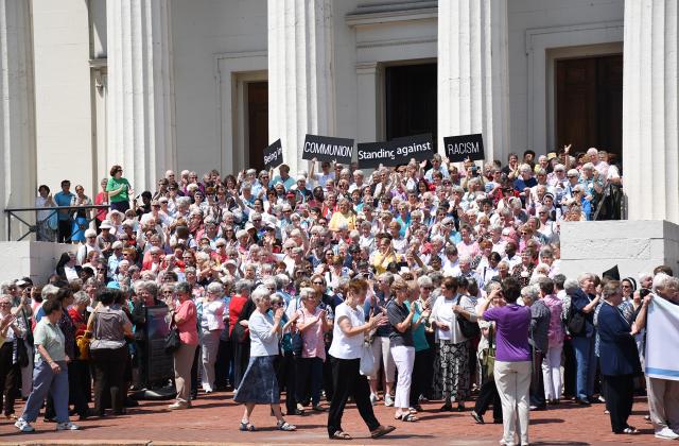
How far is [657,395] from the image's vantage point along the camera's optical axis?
50.6 ft

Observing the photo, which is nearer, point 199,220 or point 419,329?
point 419,329

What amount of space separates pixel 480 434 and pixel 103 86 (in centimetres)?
2057

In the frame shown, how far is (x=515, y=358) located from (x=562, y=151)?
16237 mm

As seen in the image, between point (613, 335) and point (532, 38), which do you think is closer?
point (613, 335)

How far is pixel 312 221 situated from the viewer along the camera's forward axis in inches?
930

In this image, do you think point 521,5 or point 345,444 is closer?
point 345,444

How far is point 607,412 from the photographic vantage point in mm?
17250

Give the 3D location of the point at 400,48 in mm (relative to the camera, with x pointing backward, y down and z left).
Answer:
(-32438, -3919, -1370)

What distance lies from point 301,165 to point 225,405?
887cm

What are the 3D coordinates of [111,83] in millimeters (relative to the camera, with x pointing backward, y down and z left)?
(-28719, -2774, 4524)

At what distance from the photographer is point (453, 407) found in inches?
714

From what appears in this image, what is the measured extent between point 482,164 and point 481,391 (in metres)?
9.83

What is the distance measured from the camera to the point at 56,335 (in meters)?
17.1

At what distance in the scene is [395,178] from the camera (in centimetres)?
2436

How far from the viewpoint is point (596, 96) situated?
3144 centimetres

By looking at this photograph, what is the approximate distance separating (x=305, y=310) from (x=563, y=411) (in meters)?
3.39

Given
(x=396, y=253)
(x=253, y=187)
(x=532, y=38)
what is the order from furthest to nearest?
(x=532, y=38), (x=253, y=187), (x=396, y=253)

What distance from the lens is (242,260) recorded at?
22141 millimetres

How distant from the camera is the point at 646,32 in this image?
24.3 m

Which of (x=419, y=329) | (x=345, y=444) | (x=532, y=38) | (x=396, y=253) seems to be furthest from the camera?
(x=532, y=38)

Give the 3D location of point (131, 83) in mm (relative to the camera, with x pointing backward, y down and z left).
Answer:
(-28531, -2755, 4117)

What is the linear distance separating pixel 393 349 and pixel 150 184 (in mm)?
12079
